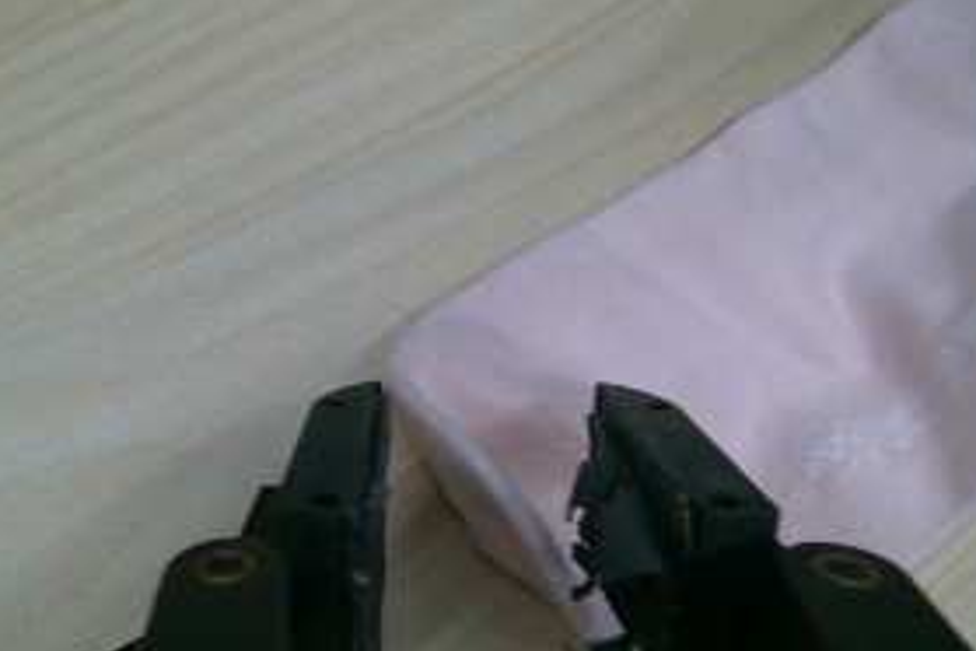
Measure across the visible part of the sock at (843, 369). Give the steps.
Physical size ≈ 8.5 cm
Endpoints: (703, 144), (946, 533)
Size in the image = √((946 − 703)² + (533 − 144)²) = 459 px
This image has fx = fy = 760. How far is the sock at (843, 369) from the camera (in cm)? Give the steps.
Distance = focal length × physical size / size in the image = 760 × 8.5 / 459 = 14.1 cm
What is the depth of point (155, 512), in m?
0.12
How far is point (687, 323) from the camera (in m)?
0.14
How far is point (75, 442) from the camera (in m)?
0.12
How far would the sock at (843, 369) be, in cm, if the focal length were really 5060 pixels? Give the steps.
Distance = focal length × physical size / size in the image = 5060 × 8.5 / 459 = 93.7 cm
